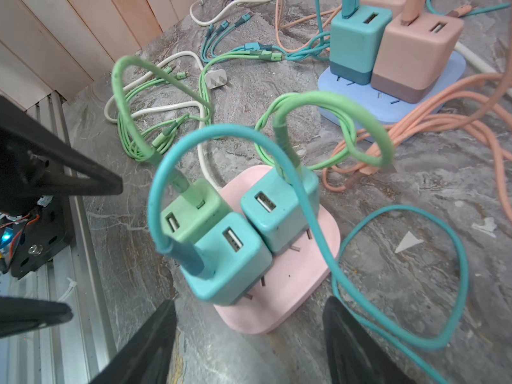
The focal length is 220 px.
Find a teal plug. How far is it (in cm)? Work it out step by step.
Pixel: (356, 34)
Edge pixels: (330, 31), (378, 48)
Apparent size = sqrt((378 - 330)^2 + (48 - 31)^2) = 51 px
Real size: about 4.0 cm
Distance = focal length * real size / apparent size = 220 * 4.0 / 51 = 17.3 cm
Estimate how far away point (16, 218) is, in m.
0.26
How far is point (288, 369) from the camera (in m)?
0.14
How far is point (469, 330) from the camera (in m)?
0.12
